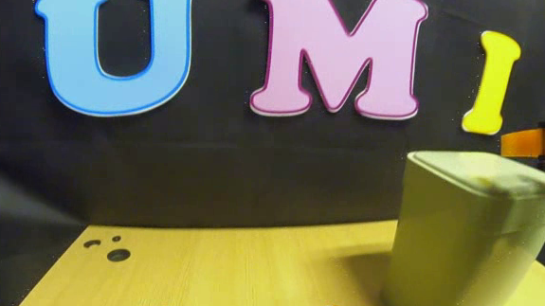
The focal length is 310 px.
Kindly provide the distance between pixel (x=57, y=174) and pixel (x=303, y=209). [centimetres] Answer in JSON.

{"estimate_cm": 57.1}

Kindly provide the distance between pixel (x=160, y=279) and pixel (x=256, y=175). [centimetres] Answer in JSON.

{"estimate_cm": 30.8}

Kindly provide the distance between pixel (x=447, y=59) and pixel (x=113, y=286). [centimetres] Answer in JSON.

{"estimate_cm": 85.2}

Quick one: pixel (x=113, y=286) nearer the lens than pixel (x=303, y=209)? Answer in JSON.

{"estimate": true}

